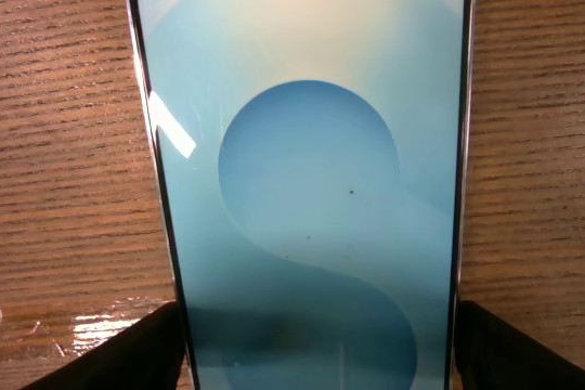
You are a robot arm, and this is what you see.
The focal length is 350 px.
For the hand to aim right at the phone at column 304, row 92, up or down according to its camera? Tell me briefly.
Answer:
Up, in its own frame.
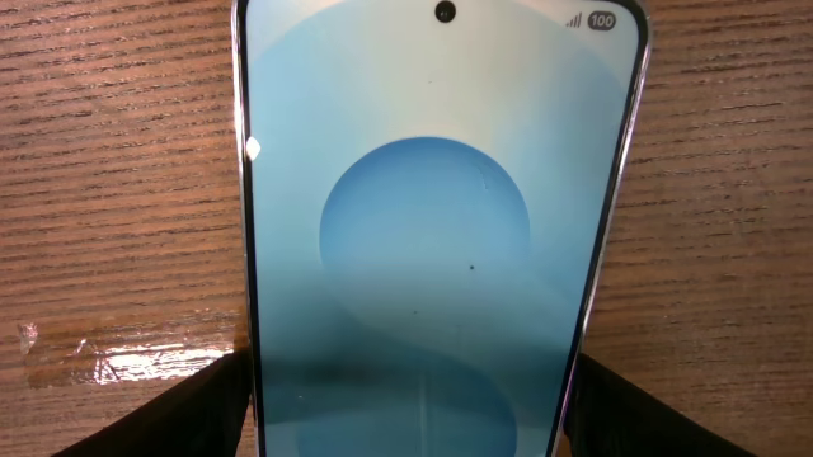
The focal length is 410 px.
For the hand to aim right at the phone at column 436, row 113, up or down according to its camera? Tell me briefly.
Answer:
Up, in its own frame.
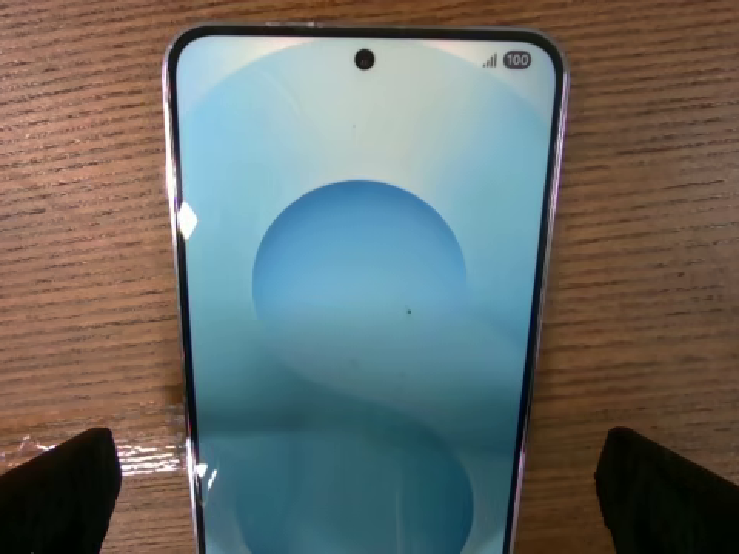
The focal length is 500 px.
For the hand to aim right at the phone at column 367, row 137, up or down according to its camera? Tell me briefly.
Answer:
Up, in its own frame.
